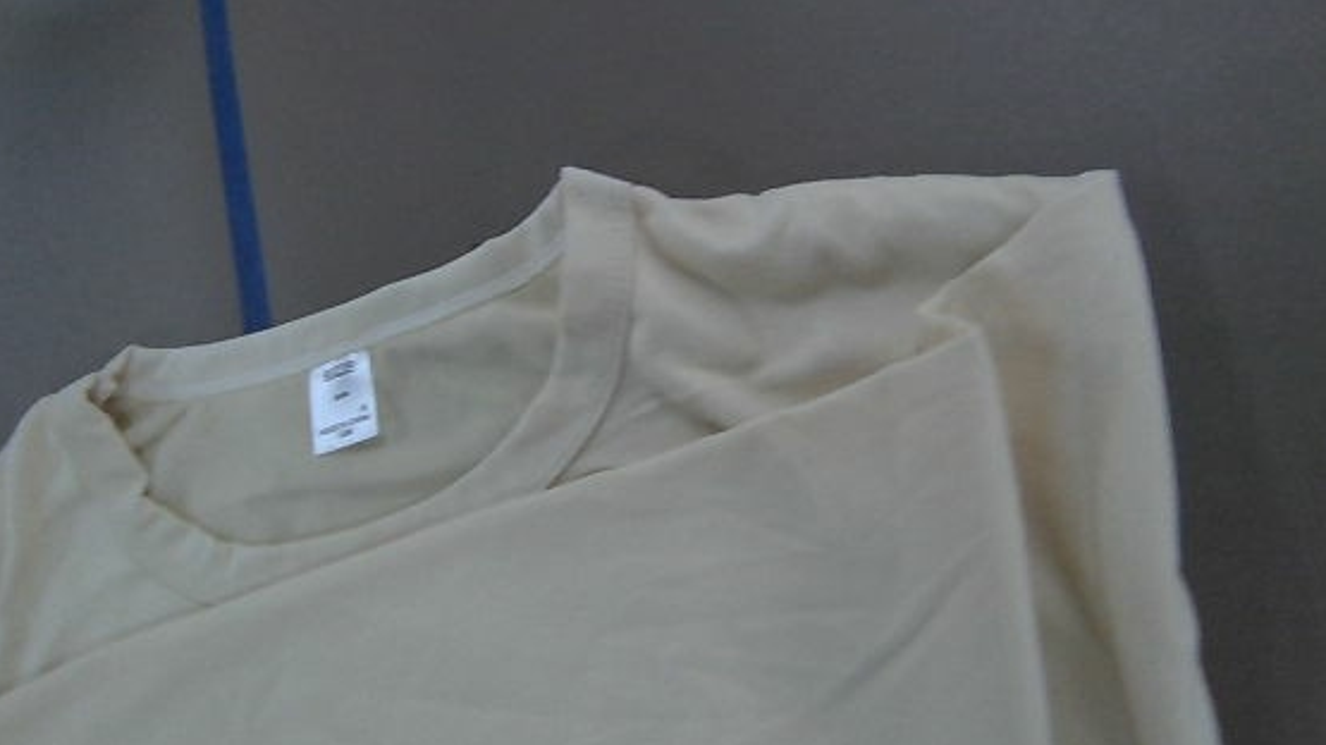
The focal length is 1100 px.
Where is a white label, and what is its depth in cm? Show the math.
Position in the image: (335, 402)
Opposite edges: (336, 359), (347, 447)
Span in the image = √((347 - 336)² + (447 - 359)²) = 89 px
Physical span ≈ 2.5 cm
Distance = focal length × physical span / span in the image = 1100 × 2.5 / 89 = 30.9 cm
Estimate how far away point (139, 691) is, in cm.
31.5
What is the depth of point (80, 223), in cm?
36.8
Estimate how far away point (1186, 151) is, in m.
0.25
